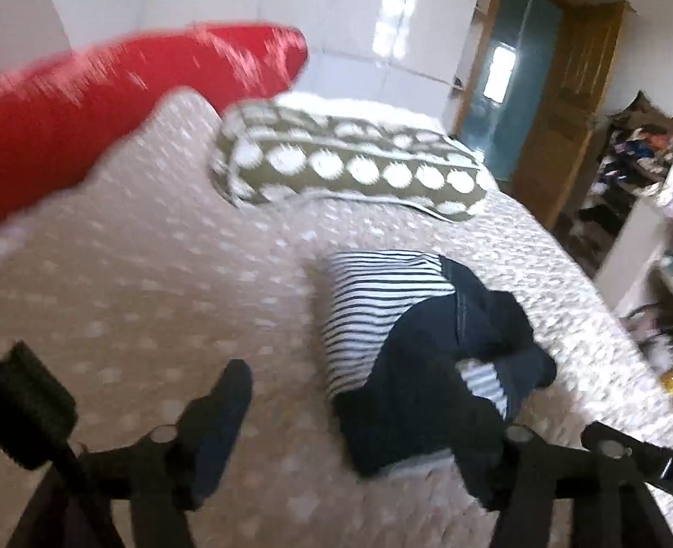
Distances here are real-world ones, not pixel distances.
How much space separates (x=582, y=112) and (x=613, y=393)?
8.569ft

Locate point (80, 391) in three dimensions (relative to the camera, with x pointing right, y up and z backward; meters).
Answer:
(-0.177, -0.080, -0.175)

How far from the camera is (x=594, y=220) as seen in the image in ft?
5.761

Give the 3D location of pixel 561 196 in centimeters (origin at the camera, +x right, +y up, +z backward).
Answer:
(170.3, 58.7, -212.8)

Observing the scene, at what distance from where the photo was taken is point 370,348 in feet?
0.710

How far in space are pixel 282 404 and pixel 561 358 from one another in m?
0.286

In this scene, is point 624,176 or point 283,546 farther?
point 624,176

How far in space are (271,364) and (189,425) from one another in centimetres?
16.3

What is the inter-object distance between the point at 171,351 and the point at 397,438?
0.168 m

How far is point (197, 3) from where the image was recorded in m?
1.499

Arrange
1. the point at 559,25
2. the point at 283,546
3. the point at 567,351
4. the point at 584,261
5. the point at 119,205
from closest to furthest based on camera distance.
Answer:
the point at 283,546 → the point at 567,351 → the point at 119,205 → the point at 584,261 → the point at 559,25

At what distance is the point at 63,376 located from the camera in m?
0.178

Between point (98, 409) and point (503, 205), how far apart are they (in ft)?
2.431

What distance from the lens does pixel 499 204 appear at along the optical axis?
2.146 ft

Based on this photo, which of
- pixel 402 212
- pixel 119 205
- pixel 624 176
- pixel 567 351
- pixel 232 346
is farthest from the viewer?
pixel 624 176

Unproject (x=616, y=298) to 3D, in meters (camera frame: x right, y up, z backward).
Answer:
(1.395, -0.122, -1.273)

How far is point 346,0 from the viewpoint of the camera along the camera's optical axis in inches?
61.01

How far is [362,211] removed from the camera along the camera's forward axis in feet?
1.543

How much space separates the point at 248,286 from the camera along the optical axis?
0.992ft

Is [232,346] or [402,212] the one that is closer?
[232,346]

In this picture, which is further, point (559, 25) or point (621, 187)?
point (559, 25)

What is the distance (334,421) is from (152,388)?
0.125 m

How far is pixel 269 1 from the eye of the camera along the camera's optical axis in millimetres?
1539
